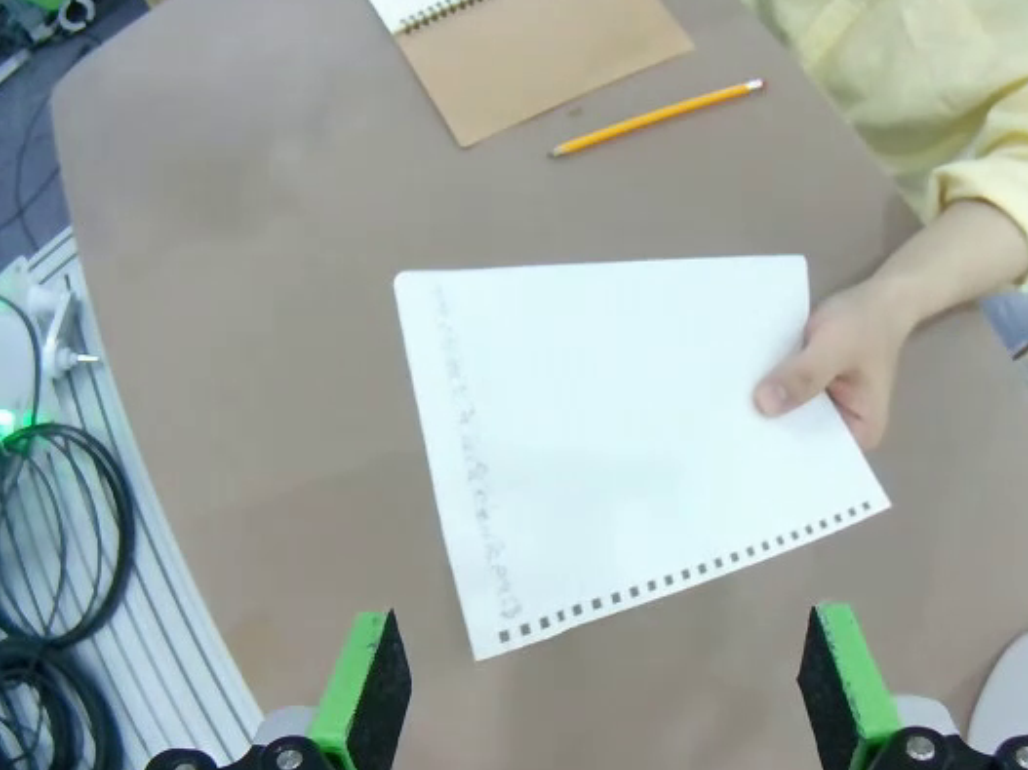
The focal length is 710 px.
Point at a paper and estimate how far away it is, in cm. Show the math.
Pixel: (609, 472)
Edge pixels: (431, 470), (790, 350)
Size in pixels = sqrt((790 - 431)^2 + (470 - 350)^2) = 379 px
Real size ≈ 25.3 cm
Depth = focal length * real size / size in pixels = 710 * 25.3 / 379 = 47.4 cm
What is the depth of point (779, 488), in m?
0.46
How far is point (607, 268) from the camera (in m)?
0.48
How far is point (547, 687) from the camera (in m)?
0.43
